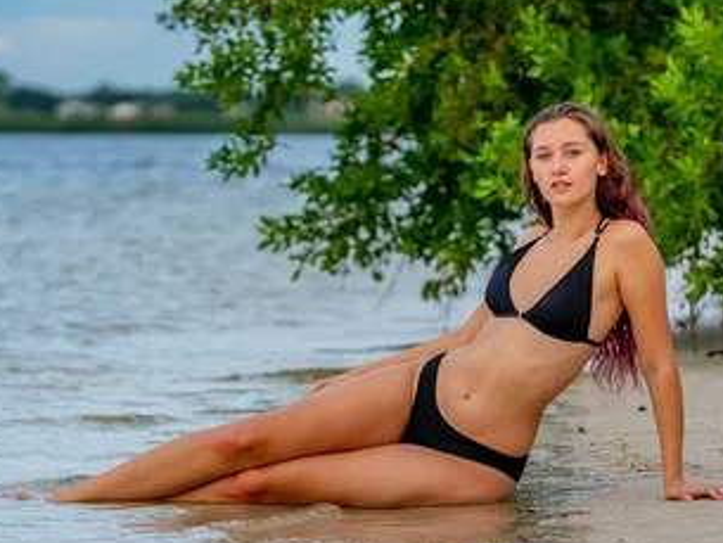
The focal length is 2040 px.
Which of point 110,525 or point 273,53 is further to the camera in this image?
point 273,53

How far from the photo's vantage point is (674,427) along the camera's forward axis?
6754mm

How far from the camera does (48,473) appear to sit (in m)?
8.35

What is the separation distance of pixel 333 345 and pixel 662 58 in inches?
162

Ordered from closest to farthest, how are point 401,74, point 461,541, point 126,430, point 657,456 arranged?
1. point 461,541
2. point 657,456
3. point 126,430
4. point 401,74

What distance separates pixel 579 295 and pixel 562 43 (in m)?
4.71

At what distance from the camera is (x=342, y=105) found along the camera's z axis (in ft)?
42.9

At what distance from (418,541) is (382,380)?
0.96 m

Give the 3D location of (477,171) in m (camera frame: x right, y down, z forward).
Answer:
(0.68, -0.58, 11.94)

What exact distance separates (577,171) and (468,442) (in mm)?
1007

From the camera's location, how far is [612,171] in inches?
279

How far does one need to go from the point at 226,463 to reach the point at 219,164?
20.8 feet

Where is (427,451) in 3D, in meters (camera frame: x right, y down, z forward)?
(0.23, 0.63, 7.09)

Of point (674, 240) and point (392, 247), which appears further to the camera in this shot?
point (392, 247)

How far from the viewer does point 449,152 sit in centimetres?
1208

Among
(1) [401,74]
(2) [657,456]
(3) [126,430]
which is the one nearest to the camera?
(2) [657,456]

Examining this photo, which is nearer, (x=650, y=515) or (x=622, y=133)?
(x=650, y=515)

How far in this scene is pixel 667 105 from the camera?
11.3 meters

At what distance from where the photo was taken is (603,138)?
7.07 meters

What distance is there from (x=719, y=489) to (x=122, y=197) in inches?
1893

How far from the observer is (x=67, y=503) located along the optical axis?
7310 millimetres

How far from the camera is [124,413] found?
34.4 ft

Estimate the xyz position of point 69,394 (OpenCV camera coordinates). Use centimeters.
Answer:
(-164, 69, 1157)
